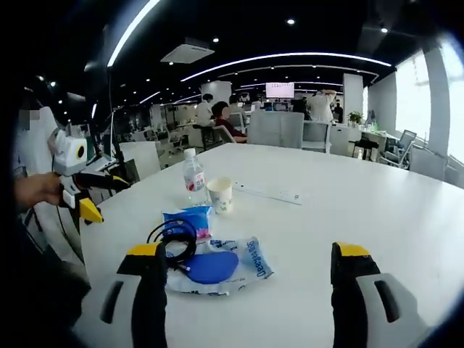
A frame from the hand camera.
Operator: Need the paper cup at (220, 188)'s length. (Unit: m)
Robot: 0.106 m.
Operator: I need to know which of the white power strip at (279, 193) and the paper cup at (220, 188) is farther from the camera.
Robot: The white power strip.
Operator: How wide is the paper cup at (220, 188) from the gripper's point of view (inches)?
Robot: 2.2 in.
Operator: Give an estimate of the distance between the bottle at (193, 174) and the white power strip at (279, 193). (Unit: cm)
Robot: 28.8 cm.
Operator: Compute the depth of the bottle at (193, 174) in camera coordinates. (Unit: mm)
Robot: 419 mm.
